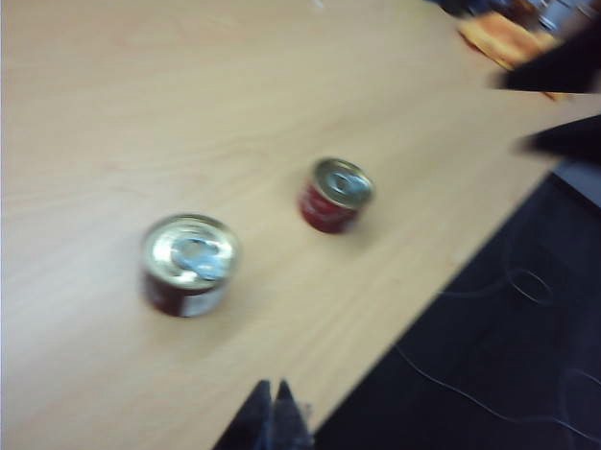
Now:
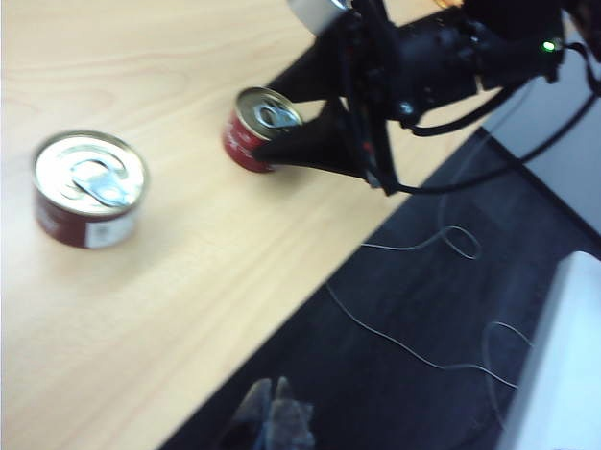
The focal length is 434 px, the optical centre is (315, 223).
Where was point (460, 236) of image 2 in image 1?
[529, 281]
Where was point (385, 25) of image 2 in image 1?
moved
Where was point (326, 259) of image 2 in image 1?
[397, 320]
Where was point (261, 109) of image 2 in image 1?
[334, 177]
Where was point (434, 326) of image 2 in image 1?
[506, 378]
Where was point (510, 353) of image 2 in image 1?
[592, 408]
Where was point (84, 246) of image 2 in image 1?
[182, 315]
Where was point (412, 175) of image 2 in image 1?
[476, 230]
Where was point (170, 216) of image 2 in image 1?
[252, 283]
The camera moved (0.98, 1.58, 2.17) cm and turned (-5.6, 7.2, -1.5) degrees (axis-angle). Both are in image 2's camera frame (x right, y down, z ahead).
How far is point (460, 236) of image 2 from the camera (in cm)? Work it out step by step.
In image 1: (529, 281)
Lens distortion: small
Without the rotation = (529, 281) rotated by (5.6, -7.2, 1.5) degrees = (462, 241)
Parallax in y = 241 − 236 = 5 px, too small to triangulate
Depth by eye ≈ 161.7 cm
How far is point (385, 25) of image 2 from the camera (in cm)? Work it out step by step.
In image 1: it moved, so can't triangulate
Depth by eye ≈ 24.2 cm
